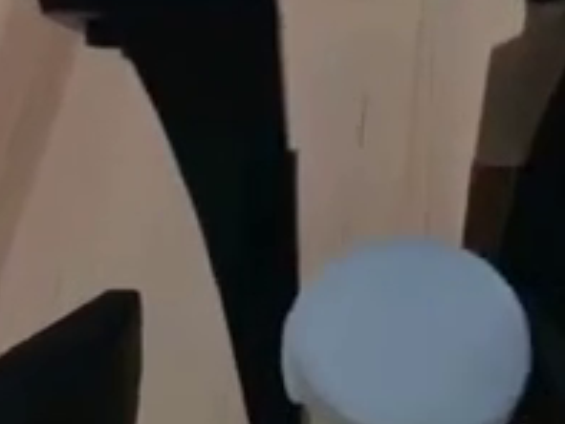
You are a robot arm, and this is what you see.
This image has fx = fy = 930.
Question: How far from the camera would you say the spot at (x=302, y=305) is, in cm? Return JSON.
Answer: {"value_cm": 10.4}

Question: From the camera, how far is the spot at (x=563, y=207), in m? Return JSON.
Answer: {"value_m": 0.122}

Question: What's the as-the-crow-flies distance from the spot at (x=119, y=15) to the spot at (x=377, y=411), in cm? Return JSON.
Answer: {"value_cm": 5.4}

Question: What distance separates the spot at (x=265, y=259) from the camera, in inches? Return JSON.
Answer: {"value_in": 4.9}

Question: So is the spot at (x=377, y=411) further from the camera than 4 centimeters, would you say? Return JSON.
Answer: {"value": true}

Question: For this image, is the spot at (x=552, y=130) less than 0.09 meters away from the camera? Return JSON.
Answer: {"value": false}

